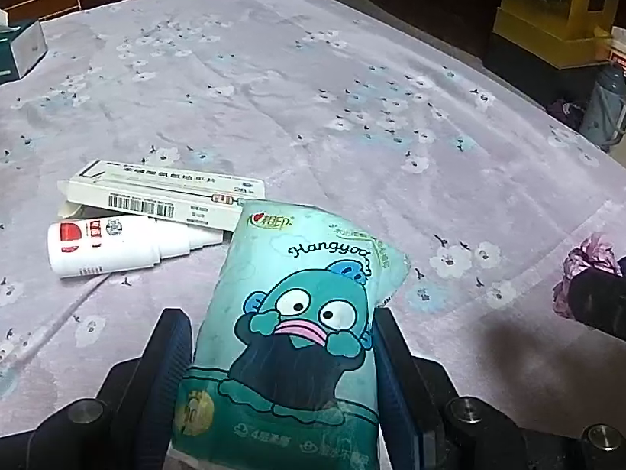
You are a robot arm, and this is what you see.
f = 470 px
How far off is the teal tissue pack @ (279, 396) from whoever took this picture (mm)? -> approx. 88 mm
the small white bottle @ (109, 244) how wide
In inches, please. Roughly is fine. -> approx. 1 in
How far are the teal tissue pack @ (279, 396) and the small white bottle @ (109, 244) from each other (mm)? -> approx. 163 mm
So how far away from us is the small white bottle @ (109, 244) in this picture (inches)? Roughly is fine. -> approx. 9 in
